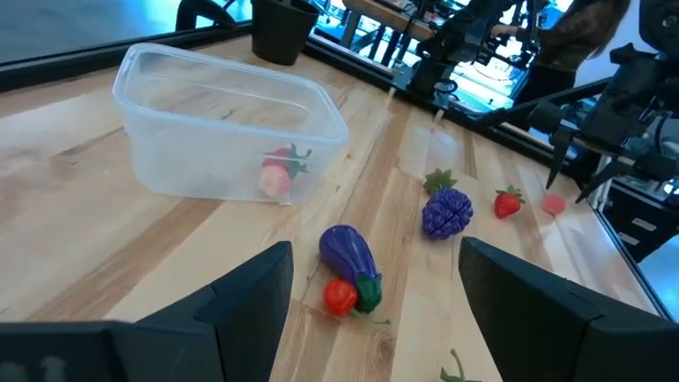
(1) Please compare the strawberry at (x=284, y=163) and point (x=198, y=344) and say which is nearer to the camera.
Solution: Point (x=198, y=344)
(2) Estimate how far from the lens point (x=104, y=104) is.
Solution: 0.35 metres
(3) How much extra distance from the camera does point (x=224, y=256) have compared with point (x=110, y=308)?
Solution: 0.06 metres
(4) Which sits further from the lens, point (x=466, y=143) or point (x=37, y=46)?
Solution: Point (x=37, y=46)
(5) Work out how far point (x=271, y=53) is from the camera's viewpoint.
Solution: 0.61 metres
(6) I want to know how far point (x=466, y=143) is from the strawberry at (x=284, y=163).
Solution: 0.47 metres
